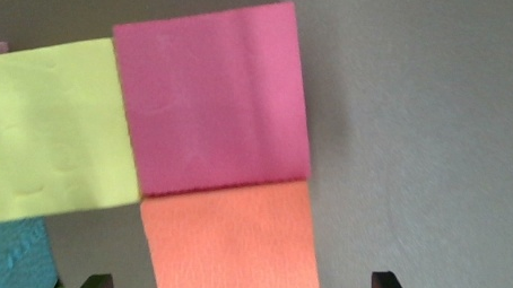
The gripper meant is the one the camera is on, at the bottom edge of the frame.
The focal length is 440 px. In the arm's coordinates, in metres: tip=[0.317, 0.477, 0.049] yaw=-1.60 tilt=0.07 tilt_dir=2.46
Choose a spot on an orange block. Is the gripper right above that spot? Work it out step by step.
Orange block: at (237, 265)
Going straight down, the gripper lands at: (243, 278)
Offset right in the picture ~ -0.001 m
Offset up in the picture ~ 0.010 m
Picture right, in the arm's axes = (cos(yaw), sin(yaw)) = (cos(-1.60), sin(-1.60)) = (-0.029, -1.000)
Picture up, in the arm's axes = (-sin(yaw), cos(yaw)) = (1.000, -0.029)
Move = offset right * picture right + offset up * picture up = -0.001 * (-0.029, -1.000) + 0.010 * (1.000, -0.029) = (0.010, 0.001) m
Target = tip + move = (0.317, 0.477) + (0.010, 0.001) = (0.327, 0.478) m
Length of the move = sqrt(0.010**2 + 0.001**2) = 0.010 m
Lined up (within 0.02 m)? 0.010 < 0.02, so yes
